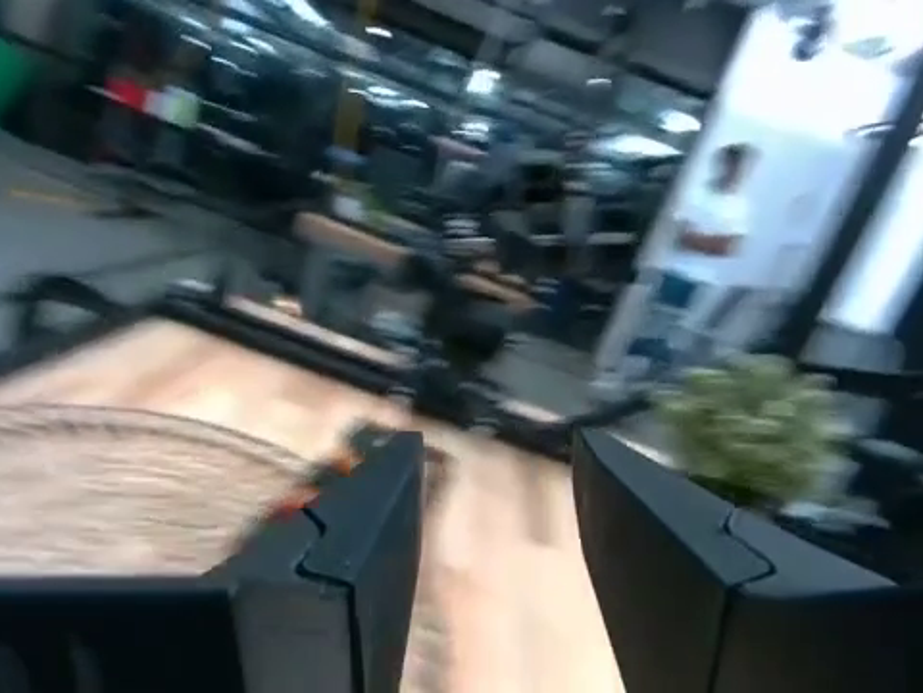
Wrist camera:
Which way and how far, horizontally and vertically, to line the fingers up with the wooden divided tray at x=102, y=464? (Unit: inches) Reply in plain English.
Move 9.9 inches left and 6.6 inches down.
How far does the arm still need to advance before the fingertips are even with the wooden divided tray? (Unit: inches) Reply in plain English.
It's 11.2 inches.
